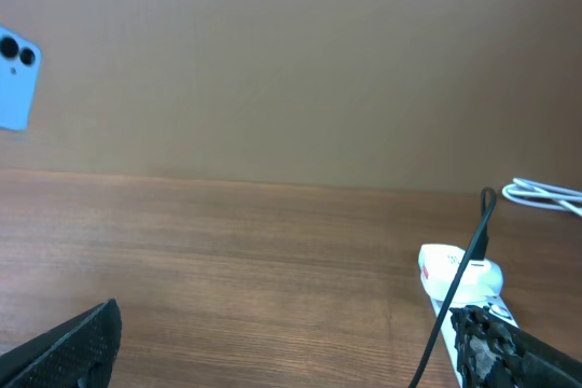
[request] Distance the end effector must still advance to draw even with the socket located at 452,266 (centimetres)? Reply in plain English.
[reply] The remaining forward travel before the fingers are even with the socket located at 452,266 is 20.4cm.
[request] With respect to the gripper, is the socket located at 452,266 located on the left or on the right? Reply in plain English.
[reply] Measured against the claw, the socket located at 452,266 lies right.
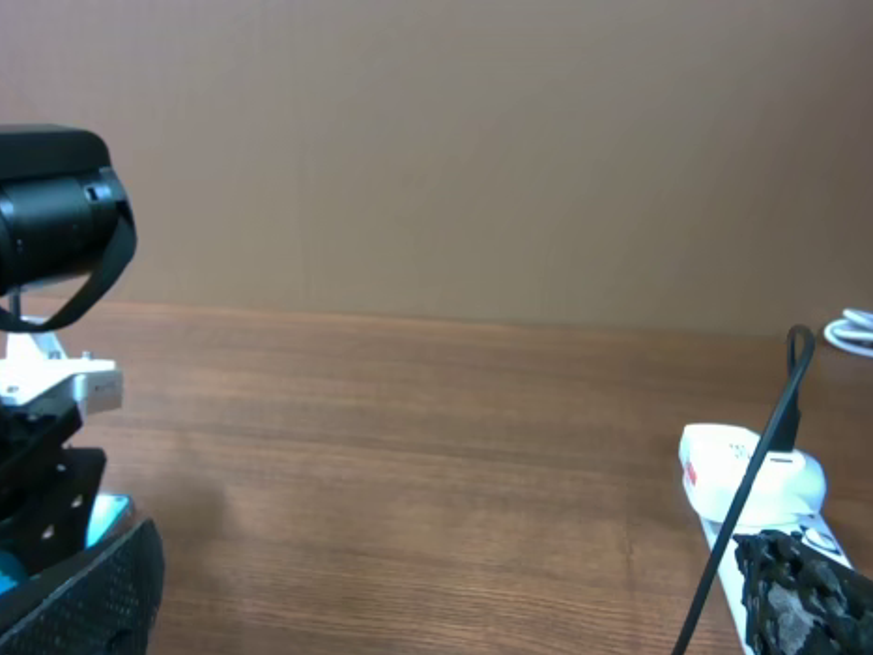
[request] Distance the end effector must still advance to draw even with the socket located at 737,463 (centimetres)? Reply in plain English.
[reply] The remaining forward travel before the fingers are even with the socket located at 737,463 is 20.4cm.
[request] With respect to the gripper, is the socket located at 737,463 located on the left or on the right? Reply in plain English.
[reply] Measured against the claw, the socket located at 737,463 lies right.
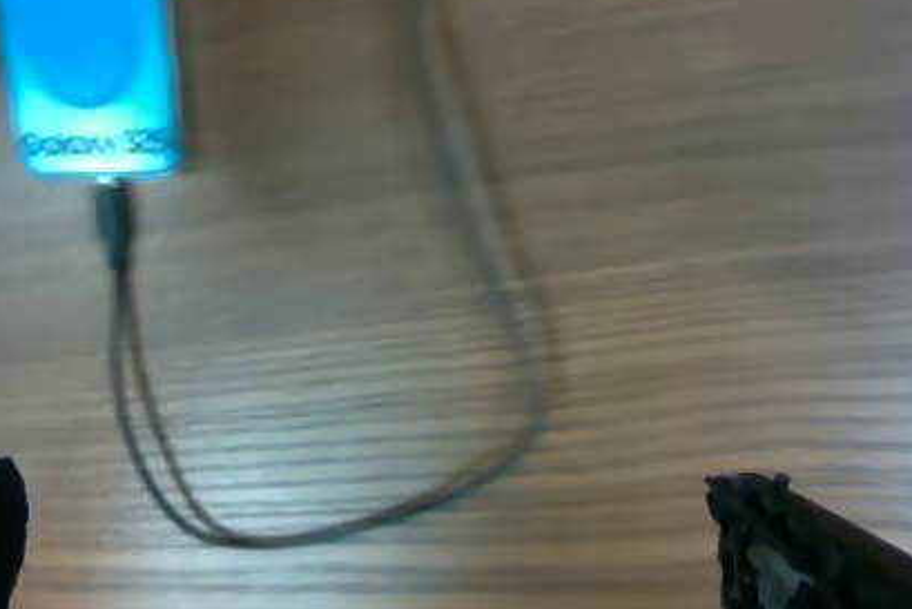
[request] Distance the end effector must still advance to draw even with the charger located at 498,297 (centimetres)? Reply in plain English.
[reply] The remaining forward travel before the fingers are even with the charger located at 498,297 is 15.1cm.
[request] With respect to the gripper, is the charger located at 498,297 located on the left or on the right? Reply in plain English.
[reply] Measured against the claw, the charger located at 498,297 lies right.
